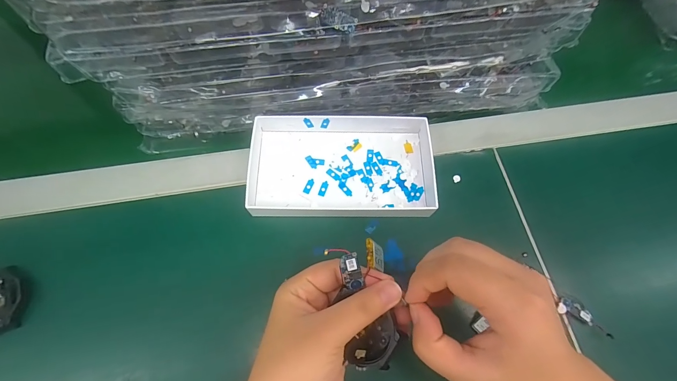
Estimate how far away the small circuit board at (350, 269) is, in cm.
20.1
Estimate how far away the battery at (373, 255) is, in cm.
22.1
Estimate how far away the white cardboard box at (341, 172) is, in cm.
30.9
